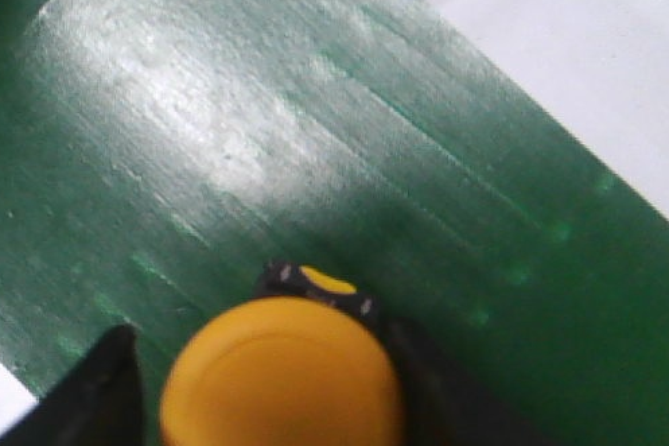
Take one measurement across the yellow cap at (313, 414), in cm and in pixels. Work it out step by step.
True span ≈ 3.6 cm
Edge pixels: (160, 414), (403, 414)
Apparent span = 403 - 160 = 243 px
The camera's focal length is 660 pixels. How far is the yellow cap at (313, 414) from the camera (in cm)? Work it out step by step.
Distance from the camera = focal length · true span / apparent span = 660 · 3.6 / 243 = 9.8 cm
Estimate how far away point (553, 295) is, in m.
0.169
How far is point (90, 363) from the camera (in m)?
0.098
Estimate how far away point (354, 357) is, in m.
0.100
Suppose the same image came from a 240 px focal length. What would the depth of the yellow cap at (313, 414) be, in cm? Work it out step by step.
Distance from the camera = focal length · true span / apparent span = 240 · 3.6 / 243 = 3.6 cm
